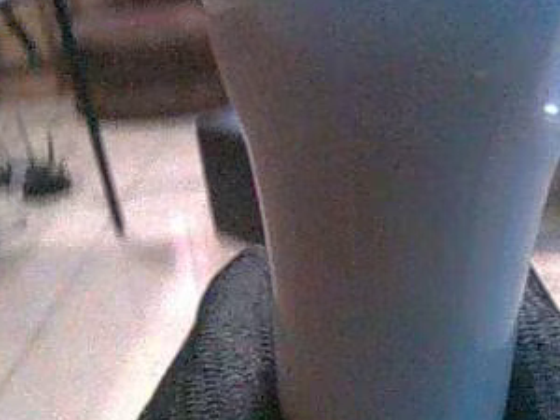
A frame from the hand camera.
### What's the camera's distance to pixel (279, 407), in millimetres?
About 64 millimetres

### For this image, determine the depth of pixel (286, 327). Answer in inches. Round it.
About 2 inches

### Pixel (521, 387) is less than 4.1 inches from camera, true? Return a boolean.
True

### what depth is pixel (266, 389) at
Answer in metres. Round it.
About 0.06 metres

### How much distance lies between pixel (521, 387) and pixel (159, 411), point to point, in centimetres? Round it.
About 3 centimetres

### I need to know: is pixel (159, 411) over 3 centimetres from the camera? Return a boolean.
True

